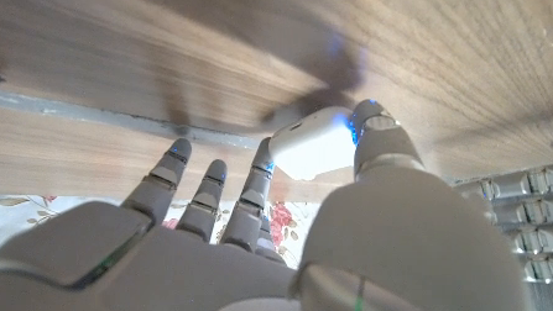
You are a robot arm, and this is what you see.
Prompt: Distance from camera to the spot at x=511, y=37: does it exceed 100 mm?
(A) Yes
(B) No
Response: (A) Yes

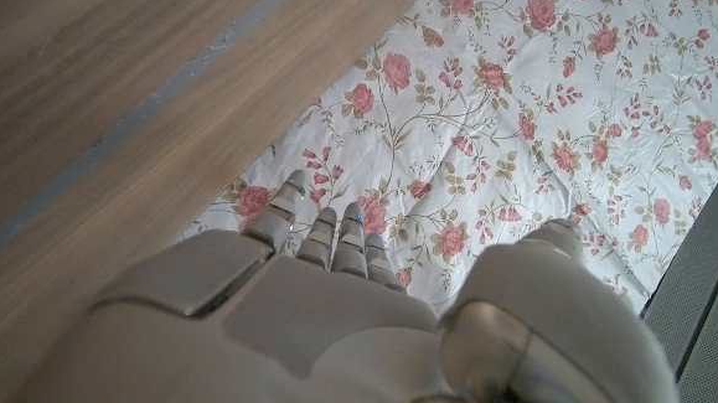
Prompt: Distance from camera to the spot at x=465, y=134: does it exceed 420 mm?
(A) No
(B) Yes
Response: (B) Yes

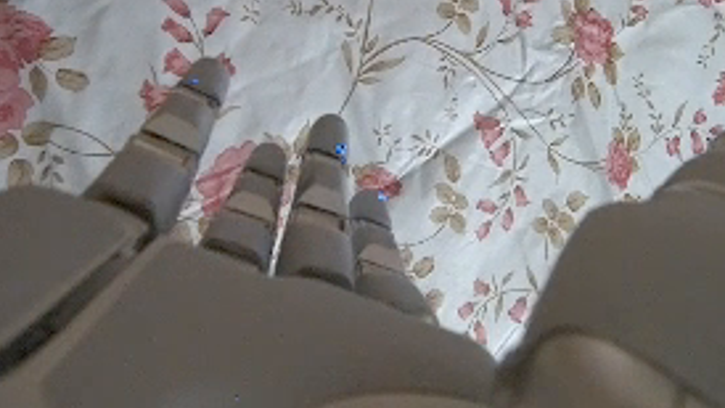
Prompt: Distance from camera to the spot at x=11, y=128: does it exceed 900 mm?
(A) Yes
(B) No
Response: (B) No

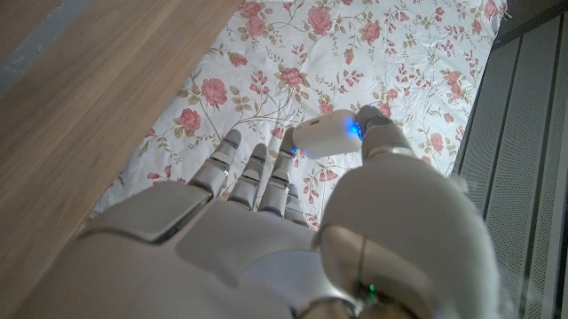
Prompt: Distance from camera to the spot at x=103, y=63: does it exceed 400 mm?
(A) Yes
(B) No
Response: (B) No

